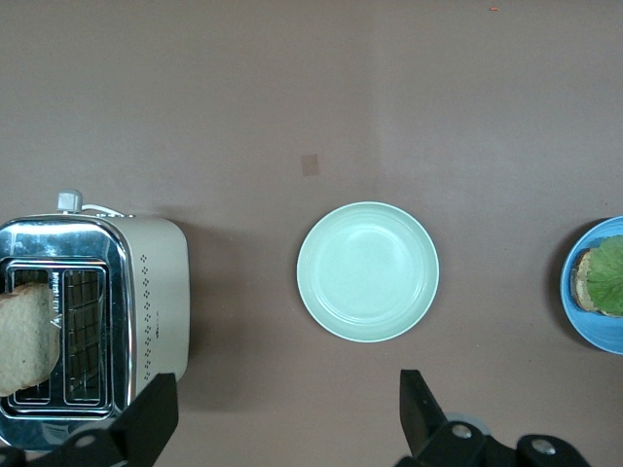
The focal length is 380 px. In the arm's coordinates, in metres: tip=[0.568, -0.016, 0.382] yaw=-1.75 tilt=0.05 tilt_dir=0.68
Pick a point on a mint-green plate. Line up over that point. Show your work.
Mint-green plate: pixel (368, 263)
Spot straight below the gripper: (318, 266)
Gap right in the picture ~ 0.073 m
Gap up in the picture ~ 0.003 m
Picture right, in the arm's axes = (cos(yaw), sin(yaw)) = (cos(-1.75), sin(-1.75)) = (-0.178, -0.984)
Picture up, in the arm's axes = (-sin(yaw), cos(yaw)) = (0.984, -0.178)
Move = gap right * picture right + gap up * picture up = 0.073 * (-0.178, -0.984) + 0.003 * (0.984, -0.178) = (-0.010, -0.072) m
Goal = tip + move = (0.568, -0.016) + (-0.010, -0.072) = (0.558, -0.088) m
Distance to move = sqrt((-0.010)**2 + (-0.072)**2) = 0.073 m
Lined up to begin with (within 0.02 m)? 0.073 >= 0.02, so no
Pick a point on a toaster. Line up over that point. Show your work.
Toaster: pixel (113, 268)
Spot straight below the gripper: (318, 266)
Gap right in the picture ~ -0.200 m
Gap up in the picture ~ 0.023 m
Picture right, in the arm's axes = (cos(yaw), sin(yaw)) = (cos(-1.75), sin(-1.75)) = (-0.178, -0.984)
Picture up, in the arm's axes = (-sin(yaw), cos(yaw)) = (0.984, -0.178)
Move = gap right * picture right + gap up * picture up = -0.200 * (-0.178, -0.984) + 0.023 * (0.984, -0.178) = (0.058, 0.193) m
Goal = tip + move = (0.568, -0.016) + (0.058, 0.193) = (0.626, 0.177) m
Distance to move = sqrt(0.058**2 + 0.193**2) = 0.202 m
Lined up to begin with (within 0.02 m)? 0.202 >= 0.02, so no
